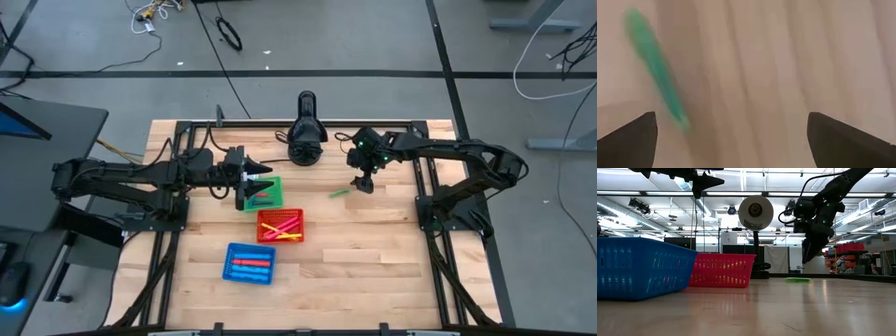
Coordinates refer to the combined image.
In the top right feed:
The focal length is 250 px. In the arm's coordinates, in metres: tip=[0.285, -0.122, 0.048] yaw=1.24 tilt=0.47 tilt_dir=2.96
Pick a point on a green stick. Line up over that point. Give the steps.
Green stick: at (656, 70)
Going straight down, the gripper lands at: (732, 117)
Error right in the image ≈ -0.052 m
Error up in the image ≈ 0.032 m
Image right, in the arm's axes = (cos(yaw), sin(yaw)) = (cos(1.24), sin(1.24)) = (0.325, 0.946)
Image up, in the arm's axes = (-sin(yaw), cos(yaw)) = (-0.946, 0.325)
Move = error right × image right + error up × image up = -0.052 × (0.325, 0.946) + 0.032 × (-0.946, 0.325) = (-0.047, -0.039) m
New position = tip + move = (0.285, -0.122) + (-0.047, -0.039) = (0.238, -0.161) m
Distance to move = √((-0.047)² + (-0.039)²) = 0.061 m
Lined up before the move (within 0.02 m)? 0.061 ≥ 0.02, so no
